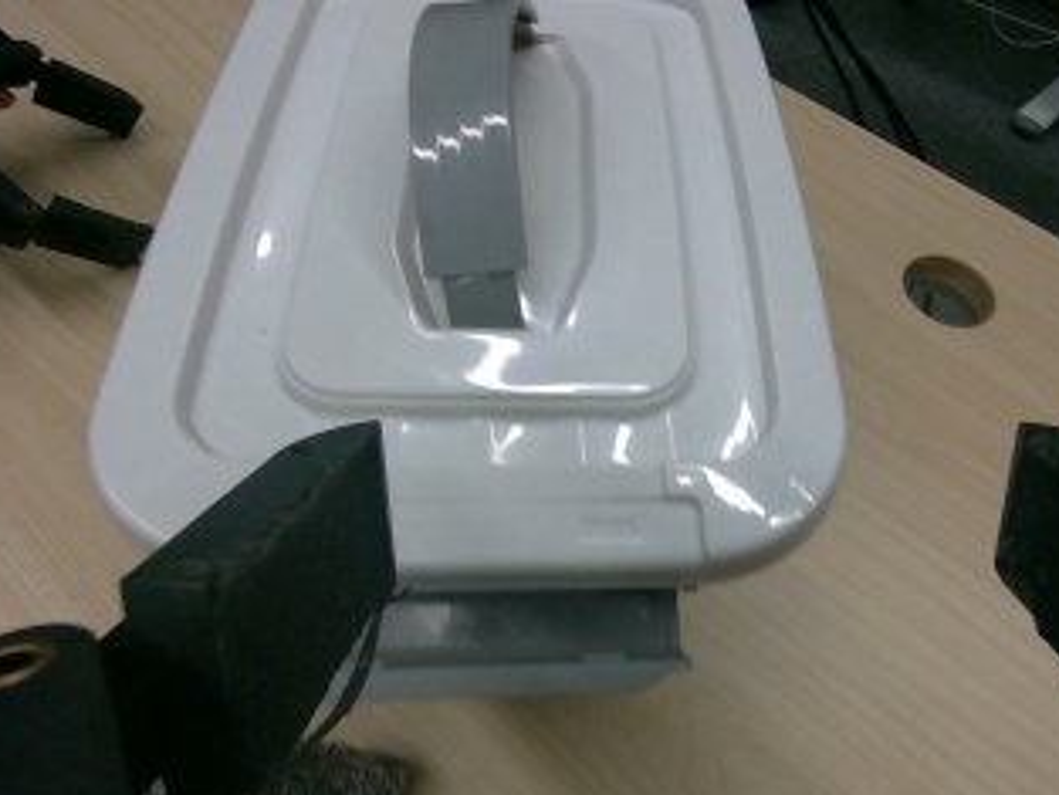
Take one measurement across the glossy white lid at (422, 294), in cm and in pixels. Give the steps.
Real size ≈ 16.2 cm
Edges: (137, 294), (820, 294)
Apparent size = 820 − 137 = 683 px
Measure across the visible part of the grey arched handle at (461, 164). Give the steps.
Real size ≈ 2.3 cm
Edges: (414, 164), (515, 164)
Apparent size = 515 − 414 = 101 px
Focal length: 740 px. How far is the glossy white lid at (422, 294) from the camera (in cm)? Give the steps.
Depth = focal length × real size / apparent size = 740 × 16.2 / 683 = 17.6 cm
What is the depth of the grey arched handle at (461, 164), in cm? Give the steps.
Depth = focal length × real size / apparent size = 740 × 2.3 / 101 = 16.9 cm
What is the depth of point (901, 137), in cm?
147.2
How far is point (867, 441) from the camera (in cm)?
32.6
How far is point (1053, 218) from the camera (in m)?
1.387
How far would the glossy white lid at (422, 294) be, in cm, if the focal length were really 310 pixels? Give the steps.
Depth = focal length × real size / apparent size = 310 × 16.2 / 683 = 7.4 cm
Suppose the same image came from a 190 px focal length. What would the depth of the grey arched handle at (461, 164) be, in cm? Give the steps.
Depth = focal length × real size / apparent size = 190 × 2.3 / 101 = 4.3 cm
